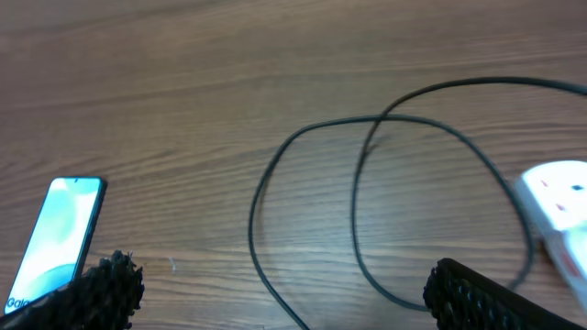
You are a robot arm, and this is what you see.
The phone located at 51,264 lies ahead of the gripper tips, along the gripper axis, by 18.1 centimeters.
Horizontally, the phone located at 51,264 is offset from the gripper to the left.
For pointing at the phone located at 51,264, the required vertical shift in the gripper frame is down.
